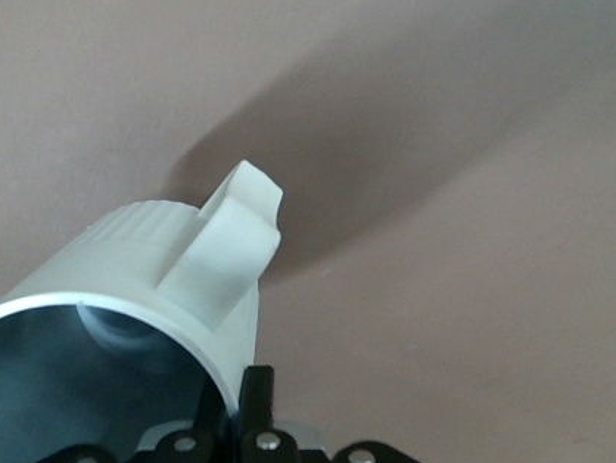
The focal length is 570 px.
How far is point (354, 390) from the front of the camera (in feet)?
1.01

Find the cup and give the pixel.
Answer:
(123, 317)

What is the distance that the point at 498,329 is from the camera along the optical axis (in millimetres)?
290

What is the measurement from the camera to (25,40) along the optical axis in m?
0.24

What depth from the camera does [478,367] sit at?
29.9 cm

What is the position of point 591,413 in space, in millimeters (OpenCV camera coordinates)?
(145, 93, 306)

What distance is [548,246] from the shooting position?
27.2 centimetres

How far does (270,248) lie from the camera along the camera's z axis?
158 millimetres

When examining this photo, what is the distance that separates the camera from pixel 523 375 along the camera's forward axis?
29.9 centimetres

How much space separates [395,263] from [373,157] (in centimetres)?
5.4

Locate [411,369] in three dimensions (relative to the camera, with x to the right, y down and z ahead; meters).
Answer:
(0.053, 0.070, 0.302)

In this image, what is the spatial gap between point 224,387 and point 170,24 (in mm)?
168

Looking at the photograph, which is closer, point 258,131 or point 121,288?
point 121,288

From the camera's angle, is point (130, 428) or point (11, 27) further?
point (11, 27)

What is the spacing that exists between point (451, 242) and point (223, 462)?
0.17 m

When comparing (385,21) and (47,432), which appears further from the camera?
(385,21)

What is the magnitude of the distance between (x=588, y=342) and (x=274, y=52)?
8.13 inches

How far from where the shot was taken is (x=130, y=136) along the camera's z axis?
25.8cm
